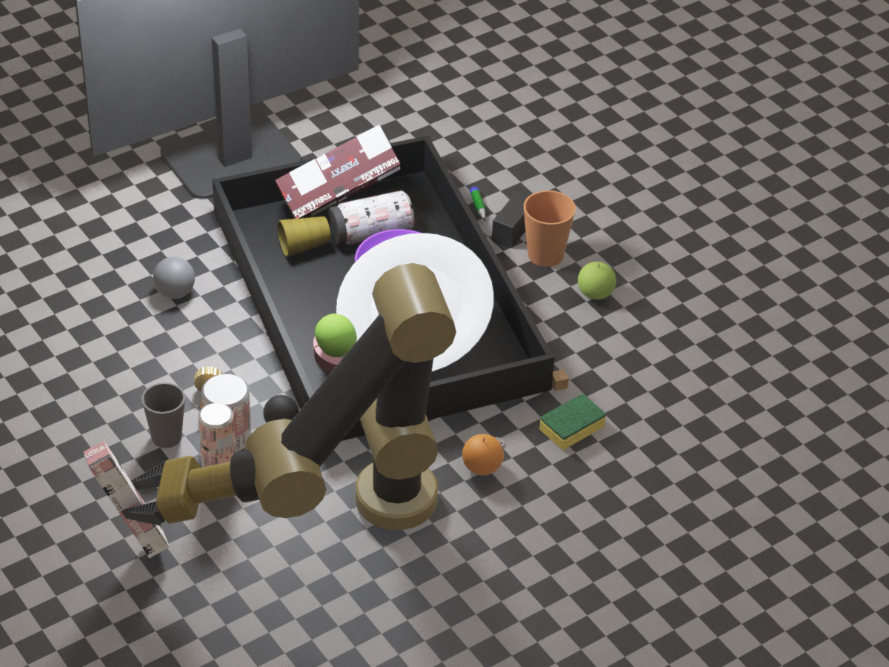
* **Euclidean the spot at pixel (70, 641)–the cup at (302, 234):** 0.89 meters
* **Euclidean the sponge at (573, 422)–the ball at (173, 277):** 0.72 meters
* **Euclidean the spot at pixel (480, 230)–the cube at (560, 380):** 0.33 meters
